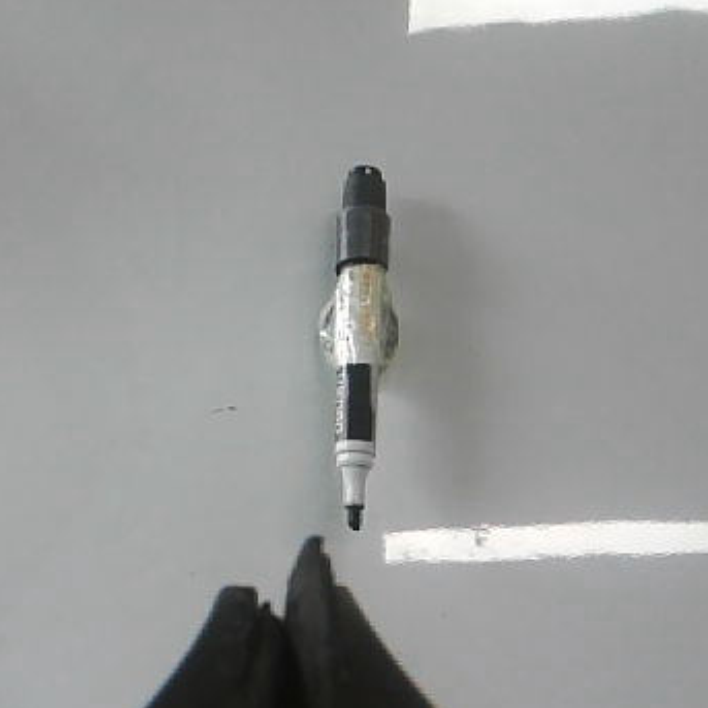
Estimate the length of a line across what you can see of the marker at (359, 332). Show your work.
True size: about 13.6 cm
Endpoints: (359, 166), (359, 529)
Apparent size = 529 - 166 = 363 px
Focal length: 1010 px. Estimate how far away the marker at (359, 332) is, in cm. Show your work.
Distance from the camera = focal length * true size / apparent size = 1010 * 13.6 / 363 = 37.8 cm
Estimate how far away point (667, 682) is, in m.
0.355
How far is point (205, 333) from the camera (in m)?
0.390
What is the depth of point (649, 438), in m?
0.374
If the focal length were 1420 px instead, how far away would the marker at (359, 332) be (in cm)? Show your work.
Distance from the camera = focal length * true size / apparent size = 1420 * 13.6 / 363 = 53.2 cm
